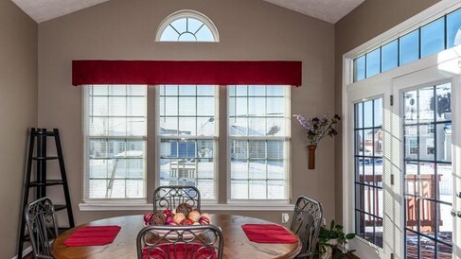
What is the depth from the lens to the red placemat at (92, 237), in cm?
237.1
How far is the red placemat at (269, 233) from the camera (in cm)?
242.0
